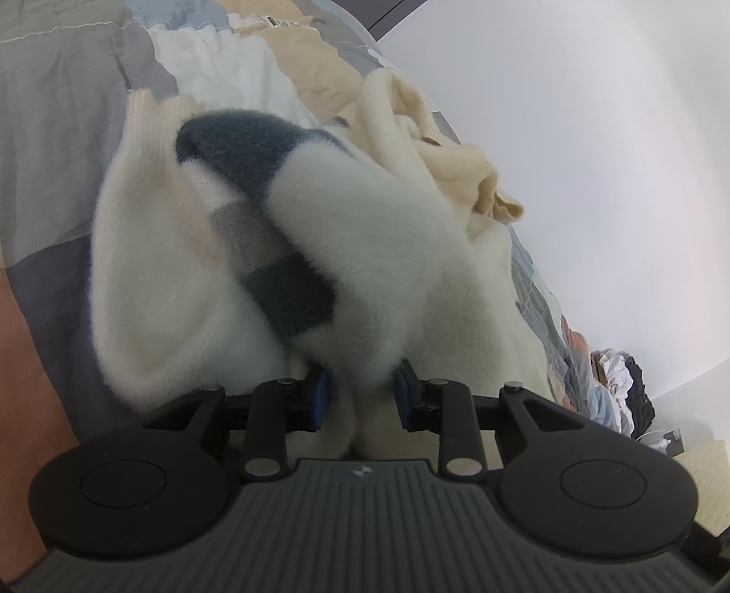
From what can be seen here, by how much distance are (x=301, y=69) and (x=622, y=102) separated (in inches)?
45.68

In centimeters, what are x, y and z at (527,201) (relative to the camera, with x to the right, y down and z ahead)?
(58.5, -34.7, 118.0)

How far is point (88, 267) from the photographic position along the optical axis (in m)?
0.121

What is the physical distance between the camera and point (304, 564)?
0.039 m

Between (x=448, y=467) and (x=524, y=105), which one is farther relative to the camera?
(x=524, y=105)

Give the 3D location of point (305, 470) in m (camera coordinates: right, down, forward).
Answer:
(-0.013, 0.035, 0.062)

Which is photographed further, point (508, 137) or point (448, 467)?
point (508, 137)

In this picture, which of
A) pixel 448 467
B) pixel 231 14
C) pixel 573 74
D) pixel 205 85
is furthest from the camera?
pixel 573 74

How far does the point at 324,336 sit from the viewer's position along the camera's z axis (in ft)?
0.438

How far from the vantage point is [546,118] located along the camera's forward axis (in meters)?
0.999

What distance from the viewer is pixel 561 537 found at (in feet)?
0.132

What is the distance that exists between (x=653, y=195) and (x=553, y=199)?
43.7 centimetres

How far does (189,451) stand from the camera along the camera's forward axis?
6.2cm

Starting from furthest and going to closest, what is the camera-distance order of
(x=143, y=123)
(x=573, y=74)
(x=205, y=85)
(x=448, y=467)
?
(x=573, y=74) → (x=205, y=85) → (x=143, y=123) → (x=448, y=467)

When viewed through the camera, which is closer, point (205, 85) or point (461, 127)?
point (205, 85)

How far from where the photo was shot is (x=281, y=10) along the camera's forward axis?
1.239 ft

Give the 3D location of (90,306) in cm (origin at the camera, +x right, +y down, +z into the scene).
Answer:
(-12.4, 0.5, 11.7)

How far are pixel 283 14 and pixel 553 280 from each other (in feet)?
4.313

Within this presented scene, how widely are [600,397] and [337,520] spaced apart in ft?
3.226

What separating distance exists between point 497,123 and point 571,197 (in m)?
0.384

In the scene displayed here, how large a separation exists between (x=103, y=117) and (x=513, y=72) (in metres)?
1.240

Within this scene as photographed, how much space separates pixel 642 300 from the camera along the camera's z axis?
1.172 m

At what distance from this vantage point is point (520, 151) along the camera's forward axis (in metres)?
1.098
